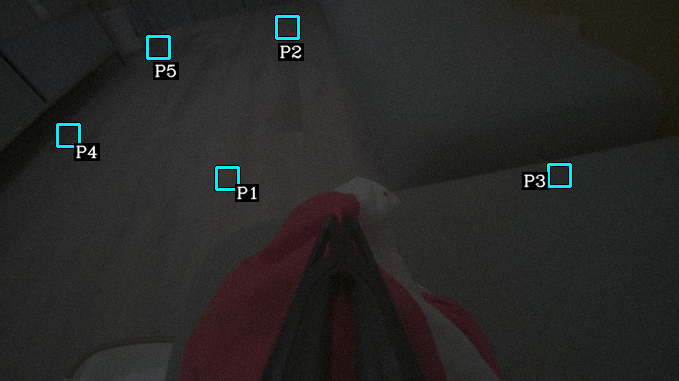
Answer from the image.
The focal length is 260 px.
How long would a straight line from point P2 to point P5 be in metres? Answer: about 1.28 m
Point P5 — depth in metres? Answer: about 2.36 m
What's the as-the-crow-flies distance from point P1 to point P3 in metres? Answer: about 0.99 m
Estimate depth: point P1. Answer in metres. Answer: about 1.00 m
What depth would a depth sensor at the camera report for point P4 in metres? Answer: about 1.46 m
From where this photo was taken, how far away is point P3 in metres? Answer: about 0.34 m
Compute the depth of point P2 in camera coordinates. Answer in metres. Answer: about 2.14 m
